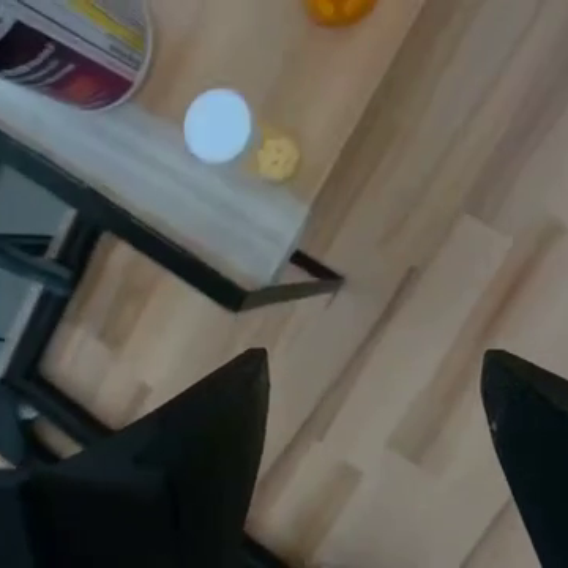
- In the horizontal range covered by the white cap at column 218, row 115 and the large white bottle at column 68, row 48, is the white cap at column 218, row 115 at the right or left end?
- right
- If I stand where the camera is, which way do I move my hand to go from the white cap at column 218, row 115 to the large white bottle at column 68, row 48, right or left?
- left
